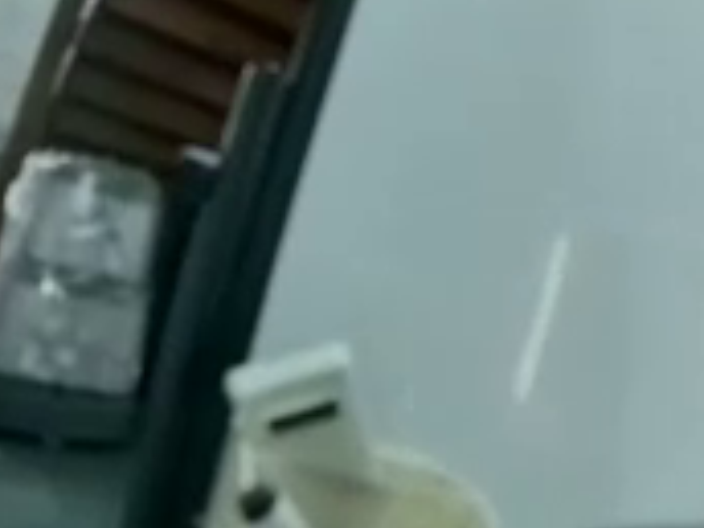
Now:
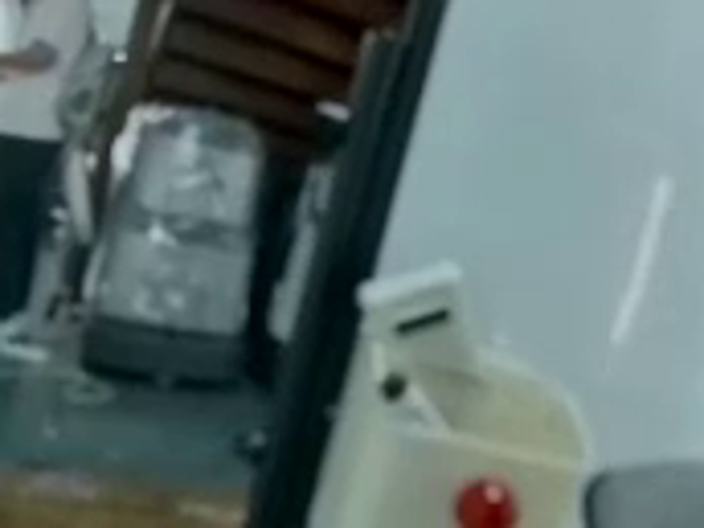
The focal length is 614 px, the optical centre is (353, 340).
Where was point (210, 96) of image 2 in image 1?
[110, 144]
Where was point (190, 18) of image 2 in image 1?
[93, 64]
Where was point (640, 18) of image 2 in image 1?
[555, 69]
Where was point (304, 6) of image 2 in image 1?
[211, 58]
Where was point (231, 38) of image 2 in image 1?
[134, 87]
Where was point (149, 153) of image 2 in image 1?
[43, 201]
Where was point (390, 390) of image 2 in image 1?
[254, 509]
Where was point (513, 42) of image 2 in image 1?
[414, 91]
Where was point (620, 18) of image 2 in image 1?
[533, 69]
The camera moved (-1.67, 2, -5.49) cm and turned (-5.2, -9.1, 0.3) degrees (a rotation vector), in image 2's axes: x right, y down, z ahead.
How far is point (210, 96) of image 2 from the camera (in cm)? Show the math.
Same point in image 1: (110, 144)
Lens distortion: too large to triangulate
Depth by eye ≈ 294.6 cm
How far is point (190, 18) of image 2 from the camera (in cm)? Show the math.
Same point in image 1: (93, 64)
Lens distortion: too large to triangulate
Depth by eye ≈ 262.7 cm
